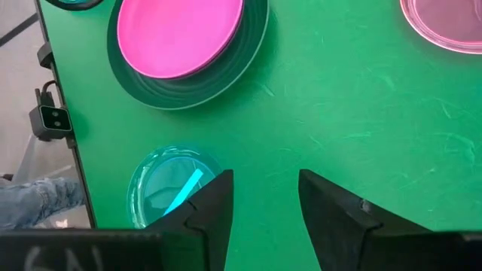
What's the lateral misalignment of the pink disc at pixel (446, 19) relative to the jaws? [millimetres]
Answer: 215 mm to the right
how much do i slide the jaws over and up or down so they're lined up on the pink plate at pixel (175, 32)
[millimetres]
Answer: 102 mm to the left / 72 mm up
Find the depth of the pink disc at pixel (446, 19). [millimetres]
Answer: 270 mm
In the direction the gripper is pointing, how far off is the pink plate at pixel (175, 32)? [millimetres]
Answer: 269 mm
